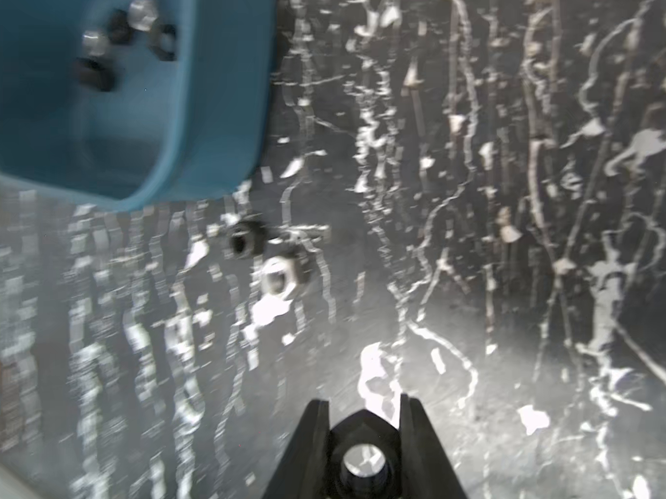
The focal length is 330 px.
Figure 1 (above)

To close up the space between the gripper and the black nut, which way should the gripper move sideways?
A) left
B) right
A)
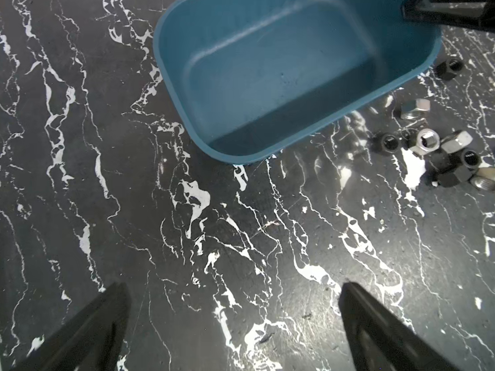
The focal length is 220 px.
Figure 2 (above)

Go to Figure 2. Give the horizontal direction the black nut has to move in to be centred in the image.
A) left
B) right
A)
